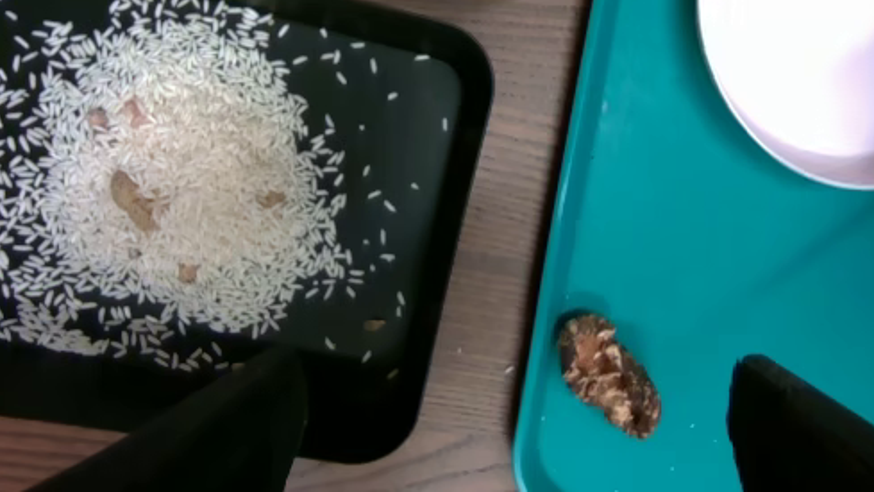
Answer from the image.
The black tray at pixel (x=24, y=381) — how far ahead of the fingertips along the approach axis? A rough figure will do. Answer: 0.11 m forward.
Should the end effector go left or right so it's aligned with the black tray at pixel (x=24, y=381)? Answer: Easy: left.
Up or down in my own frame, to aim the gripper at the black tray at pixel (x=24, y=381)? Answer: Go down.
